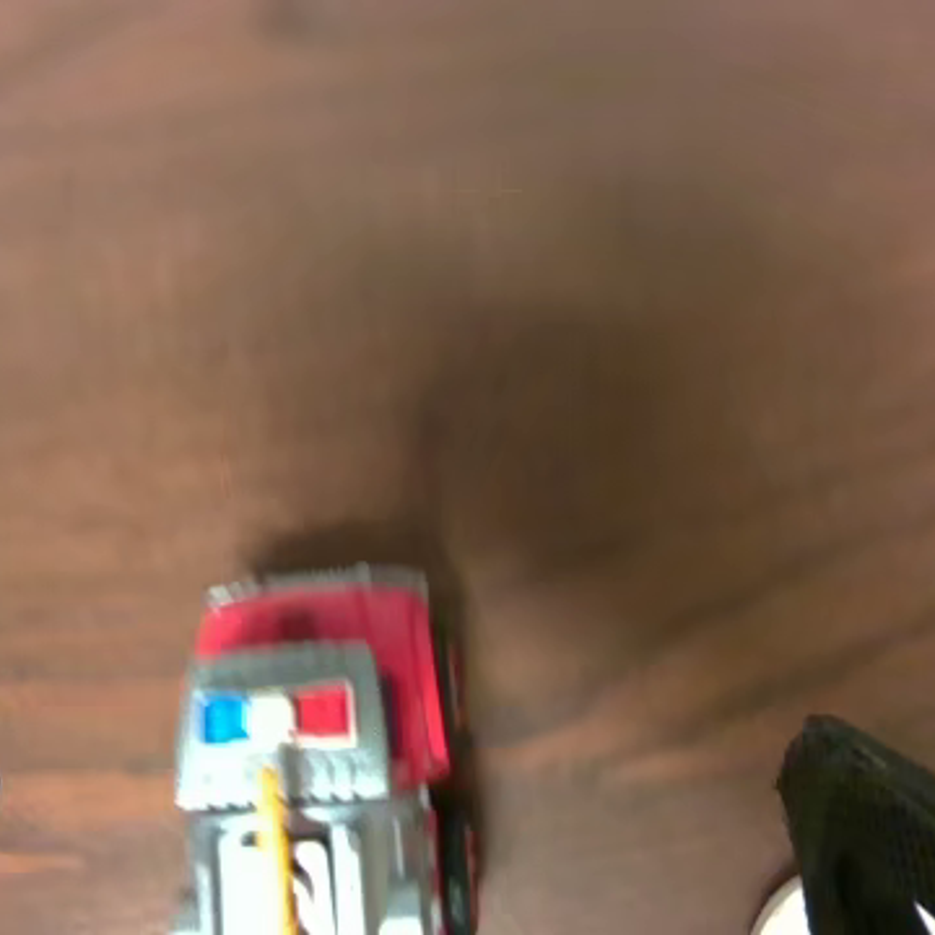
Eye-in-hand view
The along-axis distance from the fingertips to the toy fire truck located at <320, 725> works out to 0.051 metres.
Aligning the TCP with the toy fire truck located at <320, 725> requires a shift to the left.
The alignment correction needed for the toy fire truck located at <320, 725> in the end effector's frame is 0.011 metres left and 0.039 metres down.
